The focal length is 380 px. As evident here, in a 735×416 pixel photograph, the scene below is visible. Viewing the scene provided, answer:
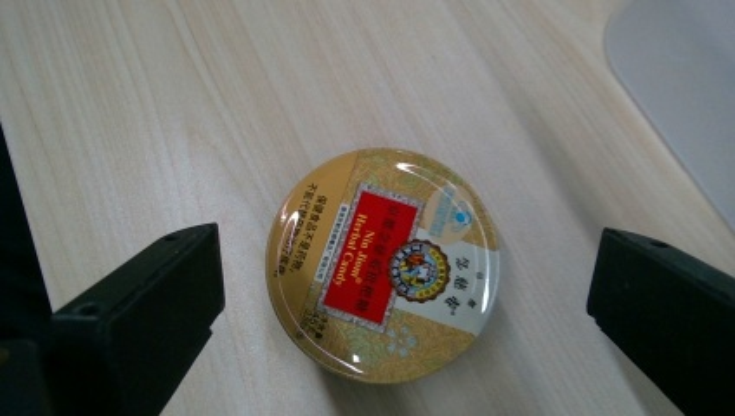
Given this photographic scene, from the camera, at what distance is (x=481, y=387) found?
12.3cm

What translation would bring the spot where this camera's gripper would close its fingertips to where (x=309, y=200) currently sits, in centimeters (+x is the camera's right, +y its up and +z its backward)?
(-2.7, 0.9, -0.4)

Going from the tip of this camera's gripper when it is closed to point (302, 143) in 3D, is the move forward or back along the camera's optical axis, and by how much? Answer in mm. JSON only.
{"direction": "forward", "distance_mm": 33}

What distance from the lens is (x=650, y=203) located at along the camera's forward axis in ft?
0.45

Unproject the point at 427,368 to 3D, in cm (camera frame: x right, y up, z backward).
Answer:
(1.7, -4.4, -10.4)

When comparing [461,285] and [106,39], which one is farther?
[106,39]

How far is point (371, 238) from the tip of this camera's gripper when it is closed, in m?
0.008

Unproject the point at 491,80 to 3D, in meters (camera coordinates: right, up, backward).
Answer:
(0.050, 0.051, -0.150)

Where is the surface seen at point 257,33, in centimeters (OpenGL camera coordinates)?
(-4.6, 7.3, -15.8)

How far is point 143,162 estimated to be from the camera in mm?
146

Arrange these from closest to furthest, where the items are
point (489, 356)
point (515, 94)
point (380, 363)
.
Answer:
point (380, 363), point (489, 356), point (515, 94)

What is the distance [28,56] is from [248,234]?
0.418 ft

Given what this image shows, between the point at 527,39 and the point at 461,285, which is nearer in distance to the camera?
the point at 461,285

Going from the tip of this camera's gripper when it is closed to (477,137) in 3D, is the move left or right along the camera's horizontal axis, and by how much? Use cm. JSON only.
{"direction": "right", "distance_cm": 3.4}

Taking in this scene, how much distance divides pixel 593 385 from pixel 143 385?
0.428 feet

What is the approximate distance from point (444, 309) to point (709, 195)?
11.2 cm

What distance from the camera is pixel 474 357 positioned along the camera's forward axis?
0.13 meters

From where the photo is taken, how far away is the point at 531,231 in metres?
0.14

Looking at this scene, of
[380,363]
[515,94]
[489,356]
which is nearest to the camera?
[380,363]

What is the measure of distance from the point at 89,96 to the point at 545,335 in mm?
198

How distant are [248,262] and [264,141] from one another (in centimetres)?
4.7

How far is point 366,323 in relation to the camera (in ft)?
0.35

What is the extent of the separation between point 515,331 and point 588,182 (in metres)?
0.06

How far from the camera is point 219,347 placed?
0.13m

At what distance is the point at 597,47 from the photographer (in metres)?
0.15

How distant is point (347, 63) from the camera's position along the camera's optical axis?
154 millimetres

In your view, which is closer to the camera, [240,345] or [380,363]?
[380,363]
